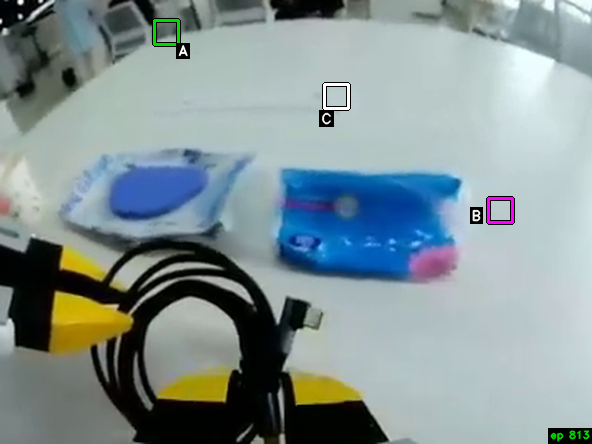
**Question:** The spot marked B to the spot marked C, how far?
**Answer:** About 0.251 metres

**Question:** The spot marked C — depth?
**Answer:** About 0.384 metres

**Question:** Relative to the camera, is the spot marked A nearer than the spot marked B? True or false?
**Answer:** False

